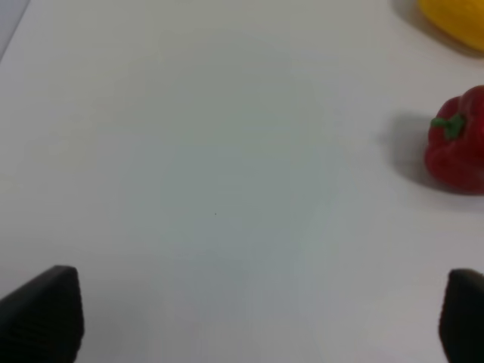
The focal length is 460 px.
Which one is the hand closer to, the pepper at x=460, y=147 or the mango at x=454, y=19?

The pepper

